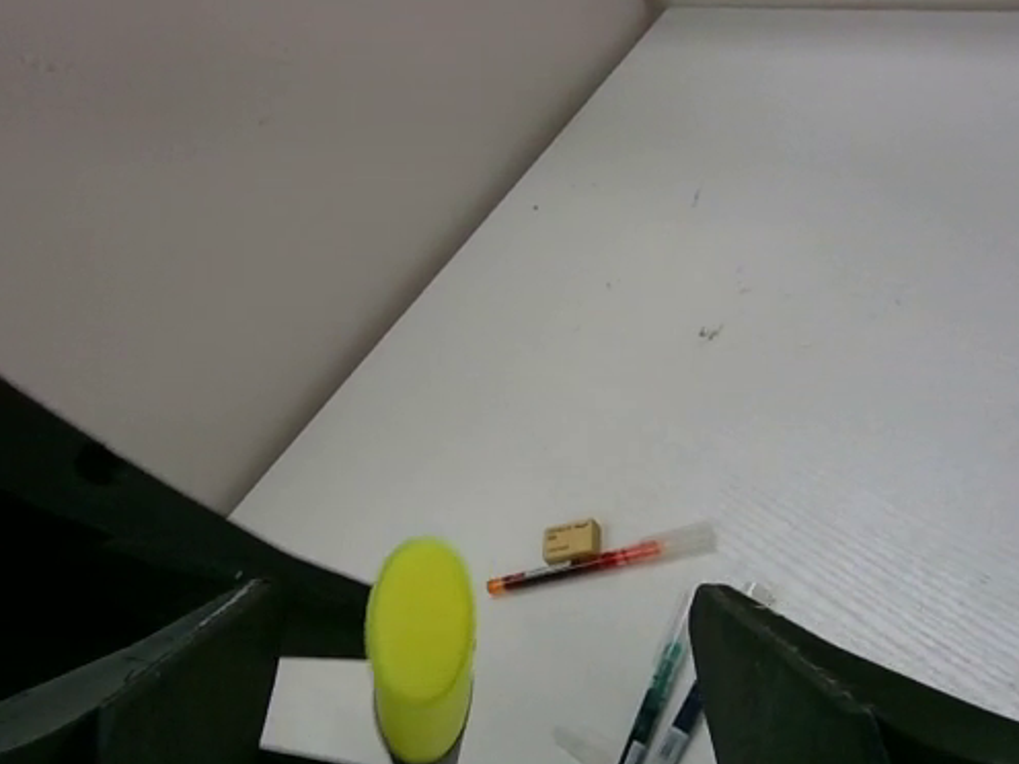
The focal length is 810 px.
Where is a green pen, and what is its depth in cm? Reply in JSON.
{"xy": [668, 654], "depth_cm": 41.3}
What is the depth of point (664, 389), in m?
0.510
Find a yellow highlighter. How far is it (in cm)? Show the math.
Pixel: (422, 598)
Edge pixels: (370, 665), (471, 665)
Size in the image = 471 - 370 = 101 px
Real size ≈ 1.4 cm
Distance from the camera = focal length · real size / size in the image = 810 · 1.4 / 101 = 11.2 cm
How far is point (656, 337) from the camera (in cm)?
53.7
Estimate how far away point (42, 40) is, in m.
0.497
